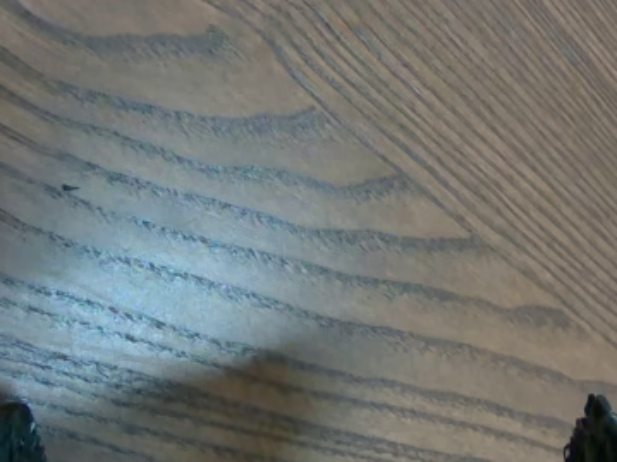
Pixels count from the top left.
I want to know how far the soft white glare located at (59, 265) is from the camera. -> It's roughly 108 mm from the lens.
